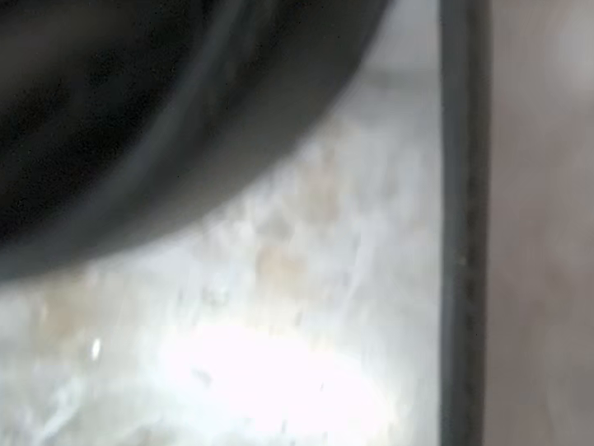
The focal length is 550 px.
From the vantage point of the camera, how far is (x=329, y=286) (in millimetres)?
97

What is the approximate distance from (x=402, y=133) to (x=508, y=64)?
19 millimetres

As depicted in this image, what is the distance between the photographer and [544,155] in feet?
0.257

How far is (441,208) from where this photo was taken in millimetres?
86

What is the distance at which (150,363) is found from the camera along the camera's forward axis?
0.116m

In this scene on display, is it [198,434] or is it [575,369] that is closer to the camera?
[575,369]

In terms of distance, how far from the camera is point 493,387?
86mm

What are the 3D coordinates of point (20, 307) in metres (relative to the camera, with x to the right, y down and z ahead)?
(-0.051, 0.016, 0.127)

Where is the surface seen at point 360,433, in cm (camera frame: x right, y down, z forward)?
(1.2, 3.5, 9.8)

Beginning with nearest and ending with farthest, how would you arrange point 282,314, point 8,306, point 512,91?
point 512,91
point 282,314
point 8,306

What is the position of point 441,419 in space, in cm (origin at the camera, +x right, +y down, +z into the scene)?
(2.4, 3.1, 9.0)

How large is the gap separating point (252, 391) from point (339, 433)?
0.018 metres

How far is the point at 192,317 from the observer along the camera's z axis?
110 millimetres

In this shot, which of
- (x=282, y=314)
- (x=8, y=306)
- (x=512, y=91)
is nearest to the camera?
(x=512, y=91)

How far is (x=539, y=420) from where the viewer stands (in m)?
0.084

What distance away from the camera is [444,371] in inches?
3.51

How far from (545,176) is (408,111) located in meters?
0.024

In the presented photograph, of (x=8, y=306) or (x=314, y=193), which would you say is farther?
(x=8, y=306)

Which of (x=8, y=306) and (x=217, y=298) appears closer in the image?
(x=217, y=298)

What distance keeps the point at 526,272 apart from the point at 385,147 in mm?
29

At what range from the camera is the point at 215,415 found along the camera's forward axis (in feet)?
0.365

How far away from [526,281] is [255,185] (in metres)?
0.048
